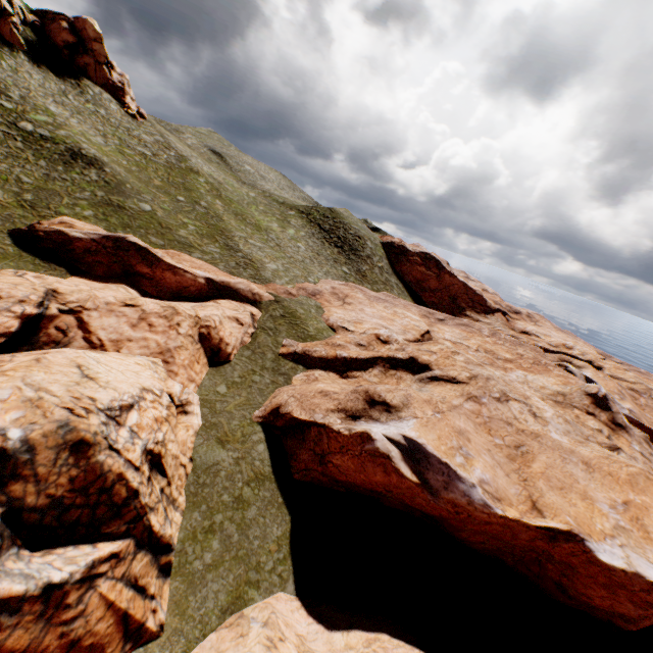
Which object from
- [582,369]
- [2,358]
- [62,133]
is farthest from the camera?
[582,369]

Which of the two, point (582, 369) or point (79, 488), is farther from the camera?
point (582, 369)

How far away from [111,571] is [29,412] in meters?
5.91

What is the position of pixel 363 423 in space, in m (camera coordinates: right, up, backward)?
(2.22, -5.82, -19.50)

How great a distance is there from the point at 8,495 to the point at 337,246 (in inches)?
1880

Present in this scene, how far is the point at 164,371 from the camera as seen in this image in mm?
19266

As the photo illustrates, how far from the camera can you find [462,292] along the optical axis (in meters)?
60.2

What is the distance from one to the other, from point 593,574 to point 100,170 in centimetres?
4889

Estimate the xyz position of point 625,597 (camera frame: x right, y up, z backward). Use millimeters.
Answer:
(15306, -13845, -16688)

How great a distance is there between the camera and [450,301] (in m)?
58.7

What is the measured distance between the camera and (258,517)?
16781 mm

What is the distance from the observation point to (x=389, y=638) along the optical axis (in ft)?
47.7

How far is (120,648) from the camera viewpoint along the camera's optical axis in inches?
428

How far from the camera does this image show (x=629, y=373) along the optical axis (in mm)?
51625

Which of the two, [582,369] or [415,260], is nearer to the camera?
[582,369]

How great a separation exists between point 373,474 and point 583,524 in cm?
1132

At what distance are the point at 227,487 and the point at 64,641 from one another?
8.18m

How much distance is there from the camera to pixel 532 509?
17.4 meters

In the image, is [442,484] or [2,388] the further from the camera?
[442,484]

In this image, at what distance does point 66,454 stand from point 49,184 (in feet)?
95.3

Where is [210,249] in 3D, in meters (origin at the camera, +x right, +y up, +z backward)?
(-12.00, 7.99, -33.84)

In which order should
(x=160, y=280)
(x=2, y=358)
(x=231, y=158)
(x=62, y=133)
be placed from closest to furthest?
(x=2, y=358) → (x=160, y=280) → (x=62, y=133) → (x=231, y=158)

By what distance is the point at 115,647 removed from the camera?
1071cm
